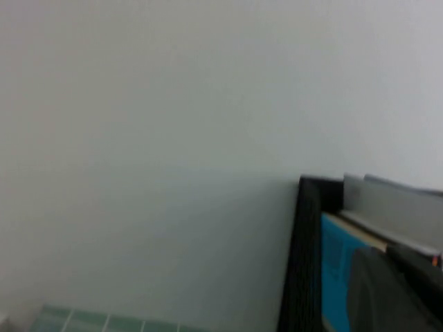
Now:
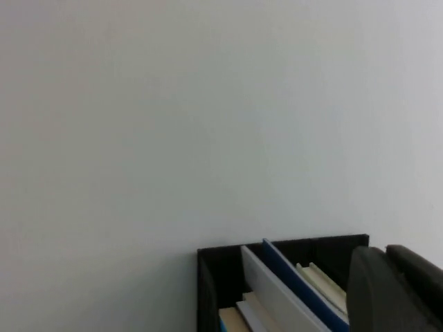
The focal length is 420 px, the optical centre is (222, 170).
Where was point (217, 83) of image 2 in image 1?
[332, 31]
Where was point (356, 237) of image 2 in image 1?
out of view
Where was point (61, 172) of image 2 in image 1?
[191, 90]
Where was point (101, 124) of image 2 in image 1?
[228, 54]
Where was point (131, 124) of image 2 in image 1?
[254, 58]
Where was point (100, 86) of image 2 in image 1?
[232, 23]
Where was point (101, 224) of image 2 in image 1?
[217, 141]
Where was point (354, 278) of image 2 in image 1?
on the gripper
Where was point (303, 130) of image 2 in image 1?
[410, 85]
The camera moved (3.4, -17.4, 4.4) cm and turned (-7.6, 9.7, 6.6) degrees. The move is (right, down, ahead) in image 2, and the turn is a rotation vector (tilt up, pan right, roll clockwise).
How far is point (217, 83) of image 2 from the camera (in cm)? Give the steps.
Match in image 1: (332, 31)
Lens distortion: small
With the camera's turn undone = (332, 31) rotated by (7.6, -9.7, -6.6) degrees = (242, -37)
Disparity in y = -37 - 83 = -120 px
Pixels from centre = -37 - 170 = -207 px
Depth = (focal length * move down - pixels from centre * move ahead) / disparity = (420 * (-17.4) - (-207) * 4.4) / (-120) = (-7308 - (-910.8)) / (-120) = -6397.2 / (-120) = 53.3 cm
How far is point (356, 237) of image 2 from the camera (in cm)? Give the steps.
Match in image 1: out of view, so can't triangulate
Depth by eye: about 60.4 cm
